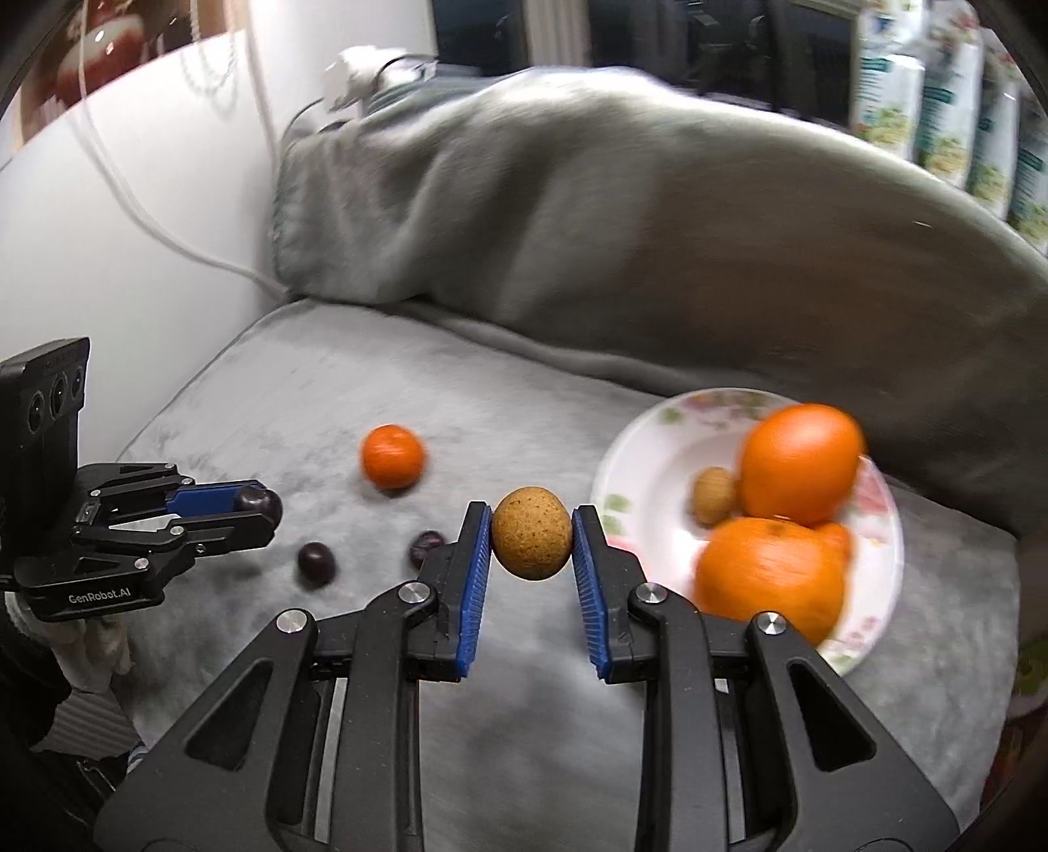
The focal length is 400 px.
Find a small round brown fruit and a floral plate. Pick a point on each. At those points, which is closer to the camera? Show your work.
Small round brown fruit: pixel (529, 522), depth: about 10.9 cm
Floral plate: pixel (642, 489), depth: about 20.3 cm
Compare the depths: 10.9 < 20.3
Closer to the camera: small round brown fruit
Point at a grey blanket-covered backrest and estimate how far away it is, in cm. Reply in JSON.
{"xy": [595, 211], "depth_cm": 21.2}
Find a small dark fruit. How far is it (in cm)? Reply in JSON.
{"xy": [318, 566], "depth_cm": 18.8}
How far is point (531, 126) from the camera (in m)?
0.197
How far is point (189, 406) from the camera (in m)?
0.320
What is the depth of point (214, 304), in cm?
36.2
